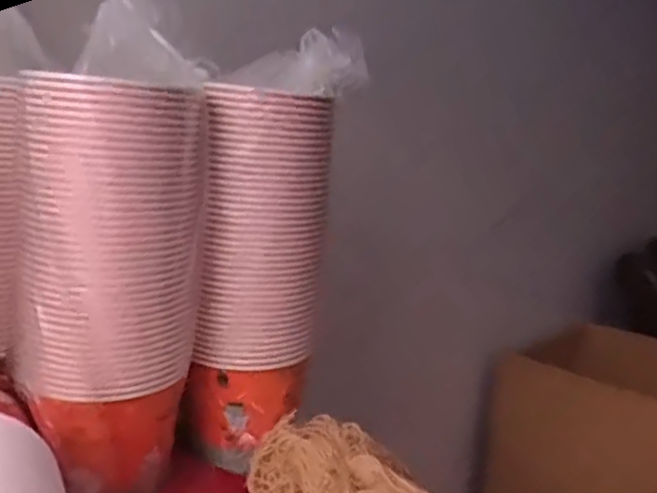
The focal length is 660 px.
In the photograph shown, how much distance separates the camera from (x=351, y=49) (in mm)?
730

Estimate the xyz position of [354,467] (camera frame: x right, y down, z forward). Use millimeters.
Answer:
(25, 215, 640)

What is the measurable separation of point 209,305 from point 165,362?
77 mm

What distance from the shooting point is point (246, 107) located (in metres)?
0.67

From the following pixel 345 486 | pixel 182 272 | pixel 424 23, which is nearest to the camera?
pixel 345 486

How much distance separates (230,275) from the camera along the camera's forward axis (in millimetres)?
706

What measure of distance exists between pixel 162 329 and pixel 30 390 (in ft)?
0.43

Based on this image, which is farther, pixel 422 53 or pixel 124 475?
pixel 422 53

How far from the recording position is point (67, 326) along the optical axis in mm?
612

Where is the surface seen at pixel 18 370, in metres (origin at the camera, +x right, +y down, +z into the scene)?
(-0.299, 0.120, 0.633)

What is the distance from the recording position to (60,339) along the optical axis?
61.1cm

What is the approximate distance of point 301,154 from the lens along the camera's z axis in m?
0.69

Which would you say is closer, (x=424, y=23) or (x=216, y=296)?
(x=216, y=296)

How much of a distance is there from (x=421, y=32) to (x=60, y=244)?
31.77 inches

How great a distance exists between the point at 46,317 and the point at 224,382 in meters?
0.21

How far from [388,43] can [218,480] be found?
925 millimetres

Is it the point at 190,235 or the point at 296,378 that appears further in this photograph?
the point at 296,378

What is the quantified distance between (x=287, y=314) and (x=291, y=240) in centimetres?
8.4

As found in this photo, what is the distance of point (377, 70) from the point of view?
144.2 cm

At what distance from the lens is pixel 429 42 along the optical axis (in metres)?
1.17

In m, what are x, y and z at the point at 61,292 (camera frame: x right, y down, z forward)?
(-0.246, 0.042, 0.606)

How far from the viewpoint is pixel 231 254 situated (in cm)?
70.1

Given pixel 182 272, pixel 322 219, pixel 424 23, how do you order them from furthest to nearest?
pixel 424 23, pixel 322 219, pixel 182 272
